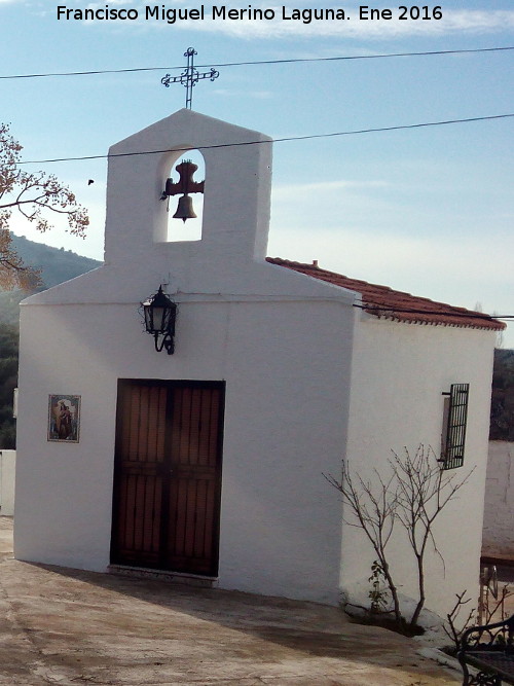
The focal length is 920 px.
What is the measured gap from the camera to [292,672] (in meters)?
6.54

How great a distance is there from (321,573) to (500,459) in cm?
1069

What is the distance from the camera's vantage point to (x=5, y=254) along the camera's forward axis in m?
20.0

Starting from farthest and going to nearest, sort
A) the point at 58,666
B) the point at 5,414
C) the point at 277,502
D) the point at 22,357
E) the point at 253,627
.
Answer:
the point at 5,414, the point at 22,357, the point at 277,502, the point at 253,627, the point at 58,666

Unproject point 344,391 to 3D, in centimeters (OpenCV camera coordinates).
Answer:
(86, 47, 901)

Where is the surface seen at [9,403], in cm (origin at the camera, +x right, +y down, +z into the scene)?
(-697, 171, 2591)

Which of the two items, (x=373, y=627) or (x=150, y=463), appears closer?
(x=373, y=627)

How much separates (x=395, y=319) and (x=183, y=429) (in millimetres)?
2543

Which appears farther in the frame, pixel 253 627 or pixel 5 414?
pixel 5 414

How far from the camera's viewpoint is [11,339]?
28984 mm

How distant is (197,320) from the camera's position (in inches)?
386

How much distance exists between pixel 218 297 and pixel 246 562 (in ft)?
9.03

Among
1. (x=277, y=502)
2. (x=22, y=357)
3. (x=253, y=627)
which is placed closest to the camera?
(x=253, y=627)

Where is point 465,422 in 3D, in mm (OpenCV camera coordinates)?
(2726, 1037, 12031)

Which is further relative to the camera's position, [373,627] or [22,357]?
[22,357]

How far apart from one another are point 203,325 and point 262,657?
3895 millimetres

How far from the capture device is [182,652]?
22.7ft

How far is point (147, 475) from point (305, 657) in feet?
11.8

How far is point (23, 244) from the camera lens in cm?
6359

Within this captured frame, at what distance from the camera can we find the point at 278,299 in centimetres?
938

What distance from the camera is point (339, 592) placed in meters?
8.94

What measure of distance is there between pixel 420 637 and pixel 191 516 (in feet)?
9.04

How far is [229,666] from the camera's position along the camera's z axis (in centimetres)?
659
